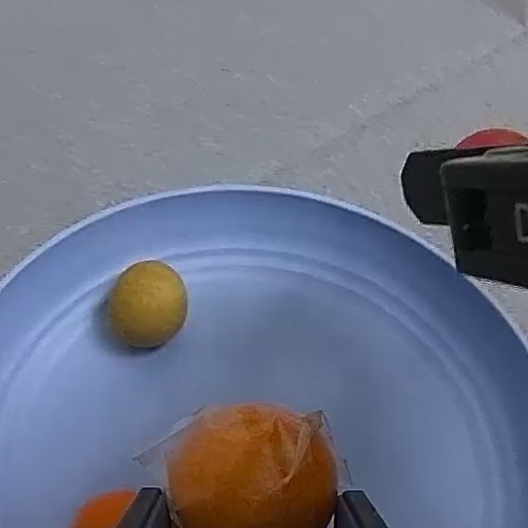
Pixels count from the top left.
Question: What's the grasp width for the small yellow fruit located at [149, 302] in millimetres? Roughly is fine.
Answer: 28 millimetres

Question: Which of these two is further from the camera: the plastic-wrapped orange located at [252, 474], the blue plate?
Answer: the blue plate

